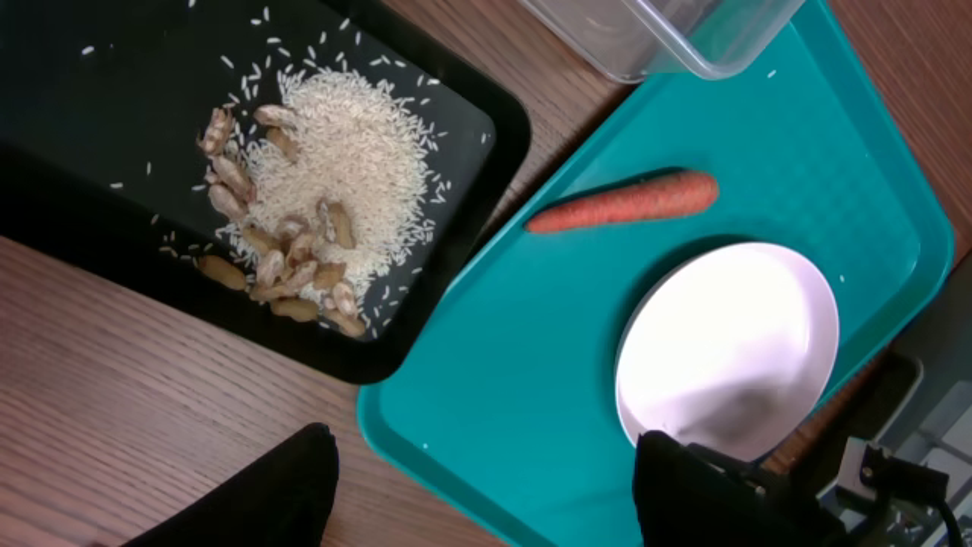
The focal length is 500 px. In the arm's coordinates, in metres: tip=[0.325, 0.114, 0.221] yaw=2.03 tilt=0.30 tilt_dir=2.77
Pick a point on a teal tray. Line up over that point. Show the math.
Teal tray: at (491, 418)
Going straight down, the gripper lands at: (405, 240)
Offset right in the picture ≈ 0.057 m
Offset up in the picture ≈ -0.132 m
Picture right, in the arm's axes = (cos(yaw), sin(yaw)) = (cos(2.03), sin(2.03)) = (-0.443, 0.896)
Picture up, in the arm's axes = (-sin(yaw), cos(yaw)) = (-0.896, -0.443)
Move = offset right · picture right + offset up · picture up = 0.057 · (-0.443, 0.896) + (-0.132) · (-0.896, -0.443) = (0.093, 0.110) m
New position = tip + move = (0.325, 0.114) + (0.093, 0.110) = (0.418, 0.224) m
Distance to move = √(0.093² + 0.110²) = 0.144 m
Lined up before the move (within 0.02 m)? 0.144 ≥ 0.02, so no
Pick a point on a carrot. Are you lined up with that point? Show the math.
Carrot: at (673, 196)
Going straight down, the gripper lands at: (405, 240)
Offset right in the picture ≈ 0.165 m
Offset up in the picture ≈ 0.029 m
Picture right, in the arm's axes = (cos(yaw), sin(yaw)) = (cos(2.03), sin(2.03)) = (-0.443, 0.896)
Picture up, in the arm's axes = (-sin(yaw), cos(yaw)) = (-0.896, -0.443)
Move = offset right · picture right + offset up · picture up = 0.165 · (-0.443, 0.896) + 0.029 · (-0.896, -0.443) = (-0.099, 0.135) m
New position = tip + move = (0.325, 0.114) + (-0.099, 0.135) = (0.226, 0.249) m
Distance to move = √((-0.099)² + 0.135²) = 0.167 m
Lined up (within 0.02 m)? 0.167 ≥ 0.02, so no
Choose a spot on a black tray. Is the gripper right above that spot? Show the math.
Black tray: at (107, 105)
Going straight down, the gripper lands at: (405, 240)
Offset right in the picture ≈ -0.153 m
Offset up in the picture ≈ 0.077 m
Picture right, in the arm's axes = (cos(yaw), sin(yaw)) = (cos(2.03), sin(2.03)) = (-0.443, 0.896)
Picture up, in the arm's axes = (-sin(yaw), cos(yaw)) = (-0.896, -0.443)
Move = offset right · picture right + offset up · picture up = -0.153 · (-0.443, 0.896) + 0.077 · (-0.896, -0.443) = (-0.001, -0.171) m
New position = tip + move = (0.325, 0.114) + (-0.001, -0.171) = (0.324, -0.057) m
Distance to move = √((-0.001)² + (-0.171)²) = 0.171 m
Lined up (within 0.02 m)? 0.171 ≥ 0.02, so no
